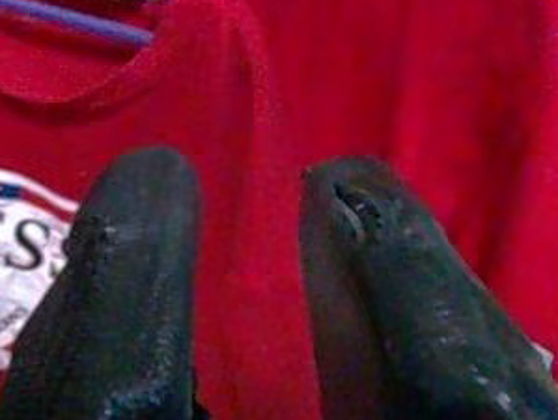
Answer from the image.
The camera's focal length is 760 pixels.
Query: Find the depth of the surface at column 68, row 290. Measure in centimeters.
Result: 7.1 cm
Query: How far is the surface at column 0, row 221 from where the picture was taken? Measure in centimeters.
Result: 36.2 cm
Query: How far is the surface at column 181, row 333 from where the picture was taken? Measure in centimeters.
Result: 7.3 cm
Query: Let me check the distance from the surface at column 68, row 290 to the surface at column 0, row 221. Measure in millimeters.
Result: 312 mm
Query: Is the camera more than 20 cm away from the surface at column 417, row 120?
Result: yes
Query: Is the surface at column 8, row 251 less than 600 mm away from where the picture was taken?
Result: yes
